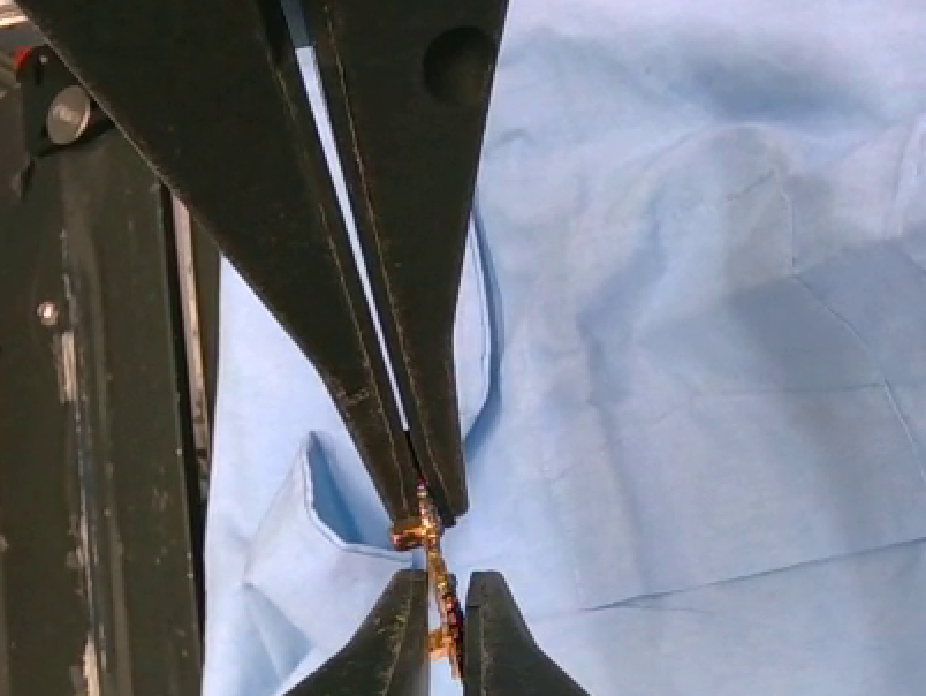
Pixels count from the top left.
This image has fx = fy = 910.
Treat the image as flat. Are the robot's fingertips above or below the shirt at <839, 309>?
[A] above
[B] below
B
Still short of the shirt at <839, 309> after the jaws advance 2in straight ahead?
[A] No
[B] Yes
B
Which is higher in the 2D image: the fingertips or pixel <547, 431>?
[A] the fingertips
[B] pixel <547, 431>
B
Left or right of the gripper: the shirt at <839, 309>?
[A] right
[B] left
A
